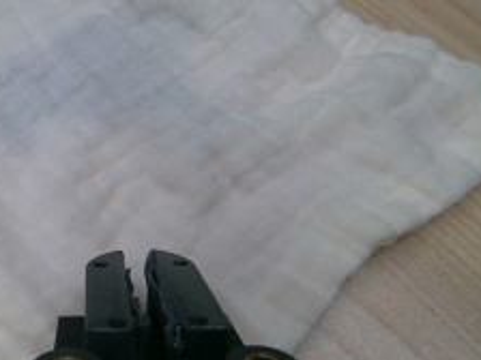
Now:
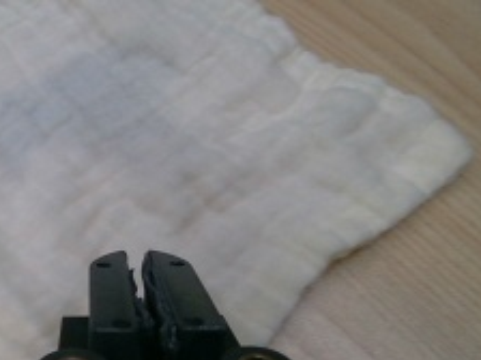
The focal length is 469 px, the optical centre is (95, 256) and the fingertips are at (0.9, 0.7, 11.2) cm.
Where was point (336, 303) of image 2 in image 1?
[378, 295]
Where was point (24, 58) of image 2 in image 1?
[32, 19]
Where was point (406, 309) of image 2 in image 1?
[459, 304]
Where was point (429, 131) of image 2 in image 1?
out of view
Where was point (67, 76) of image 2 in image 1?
[80, 39]
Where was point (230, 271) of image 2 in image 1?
[260, 258]
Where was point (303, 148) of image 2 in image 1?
[344, 122]
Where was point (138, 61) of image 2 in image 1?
[158, 23]
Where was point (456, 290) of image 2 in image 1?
out of view
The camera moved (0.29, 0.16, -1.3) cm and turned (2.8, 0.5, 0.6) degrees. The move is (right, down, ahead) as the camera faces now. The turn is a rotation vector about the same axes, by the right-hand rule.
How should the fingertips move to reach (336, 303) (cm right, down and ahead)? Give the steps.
Match in image 1: (378, 295)
Lens distortion: small
With the camera's turn undone = (378, 295) rotated by (-2.8, -0.5, -0.6) degrees = (374, 315)
Parallax in x = 374 − 336 = 38 px
Pixels from centre = 374 − 95 = 279 px
Depth = (focal length × move right − pixels from centre × move ahead) ÷ parallax = (469 × 0.29 − 279 × (-1.3)) ÷ 38 = (136.01 − (-362.7)) ÷ 38 = 498.71 ÷ 38 = 13.1 cm
Right of the camera = (x − centre x) × depth ÷ focal length = (336 − 95) × 13.1 ÷ 469 = 6.7 cm
Down from the camera = (y − centre y) × depth ÷ focal length = (303 − 256) × 13.1 ÷ 469 = 1.3 cm
From the fingertips = (right, down, depth) − fingertips = (6.7, 1.3, 13.1) − (0.9, 0.7, 11.2) = (5.8, 0.6, 1.9) cm
Between the fingers? no
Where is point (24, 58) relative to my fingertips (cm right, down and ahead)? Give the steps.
Match in image 1: (32, 19)
Lens distortion: small, but there's too little parallax to triangulate reliably
Estimated depth ≈ 17.0 cm
Right of the camera = (x − centre x) × depth ÷ focal length = (24 − 95) × 17.0 ÷ 469 = -2.6 cm
Down from the camera = (y − centre y) × depth ÷ focal length = (58 − 256) × 17.0 ÷ 469 = -7.2 cm
From the fingertips = (right, down, depth) − fingertips = (-2.6, -7.2, 17.0) − (0.9, 0.7, 11.2) = (-3.5, -7.9, 5.8) cm
Between the fingers? no
